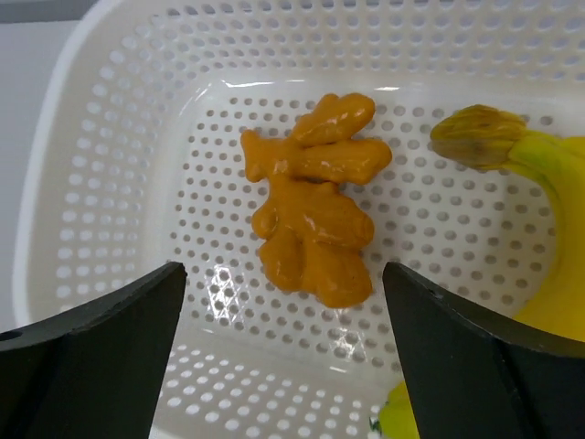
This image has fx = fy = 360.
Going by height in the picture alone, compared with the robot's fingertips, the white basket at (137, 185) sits higher.
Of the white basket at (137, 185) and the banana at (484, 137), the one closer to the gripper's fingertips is the banana.
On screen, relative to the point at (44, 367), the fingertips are higher.
